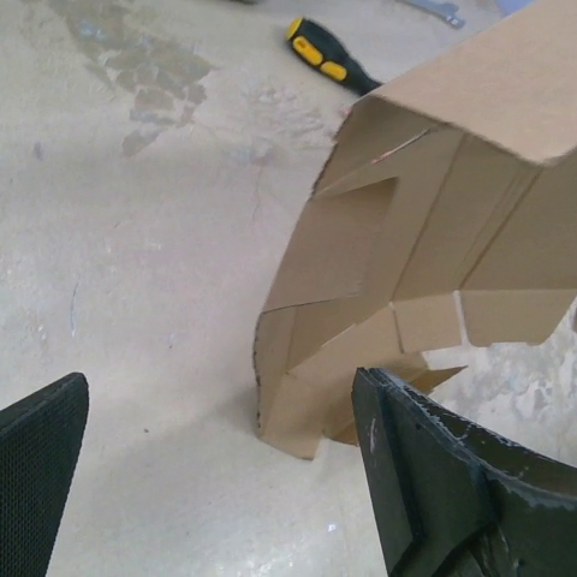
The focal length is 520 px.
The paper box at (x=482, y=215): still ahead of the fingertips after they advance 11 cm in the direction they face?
Yes
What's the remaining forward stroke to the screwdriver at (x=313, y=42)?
Still 359 mm.
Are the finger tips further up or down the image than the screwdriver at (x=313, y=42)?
The finger tips are further down in the image.
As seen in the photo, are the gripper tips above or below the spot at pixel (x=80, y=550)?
In the photo, the gripper tips are above the spot at pixel (x=80, y=550).
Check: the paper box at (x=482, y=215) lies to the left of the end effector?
No
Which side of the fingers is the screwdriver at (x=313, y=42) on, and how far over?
57 mm to the right to line up with the screwdriver at (x=313, y=42).
